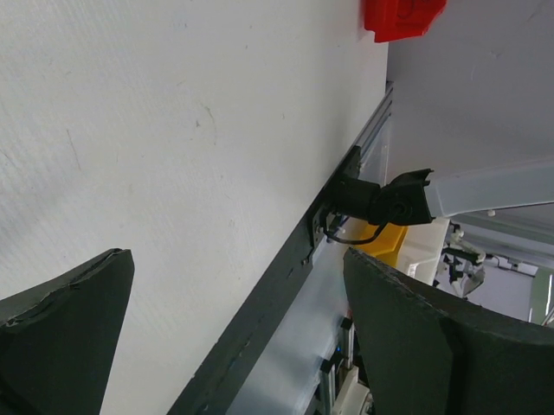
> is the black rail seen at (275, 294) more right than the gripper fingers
Yes
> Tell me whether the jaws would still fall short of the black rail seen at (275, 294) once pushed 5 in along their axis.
Yes
